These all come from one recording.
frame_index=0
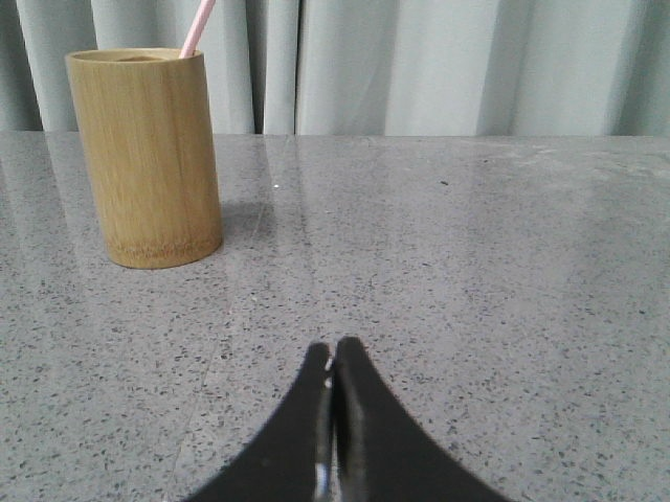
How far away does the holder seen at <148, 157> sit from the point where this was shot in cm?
30.1
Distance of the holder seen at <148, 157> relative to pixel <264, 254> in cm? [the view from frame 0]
10.0
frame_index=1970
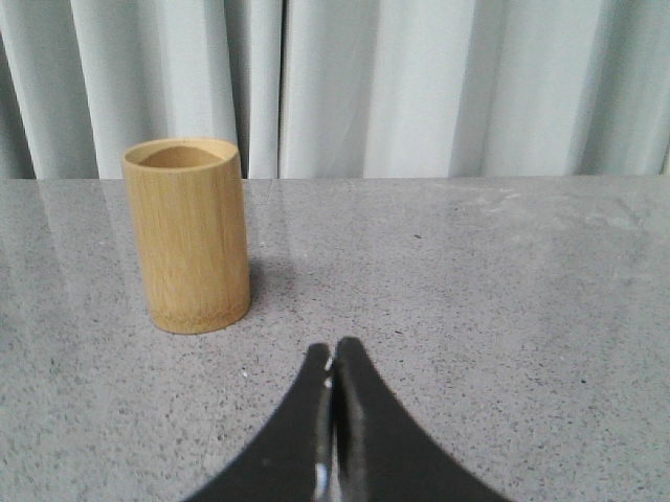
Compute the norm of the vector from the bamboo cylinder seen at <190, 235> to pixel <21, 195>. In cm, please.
40.8
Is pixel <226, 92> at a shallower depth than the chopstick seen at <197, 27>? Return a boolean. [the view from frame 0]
false
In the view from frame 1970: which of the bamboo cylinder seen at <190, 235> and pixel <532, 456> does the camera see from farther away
bamboo cylinder seen at <190, 235>
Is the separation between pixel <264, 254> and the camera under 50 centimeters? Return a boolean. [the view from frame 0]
true
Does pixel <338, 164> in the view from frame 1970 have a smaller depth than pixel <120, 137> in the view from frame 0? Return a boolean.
false
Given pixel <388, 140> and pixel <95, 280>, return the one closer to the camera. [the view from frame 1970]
pixel <95, 280>
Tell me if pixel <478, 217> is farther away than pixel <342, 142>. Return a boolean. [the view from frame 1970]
false
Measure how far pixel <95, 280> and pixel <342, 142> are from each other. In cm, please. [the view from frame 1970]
38.8
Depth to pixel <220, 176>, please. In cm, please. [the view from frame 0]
51.3
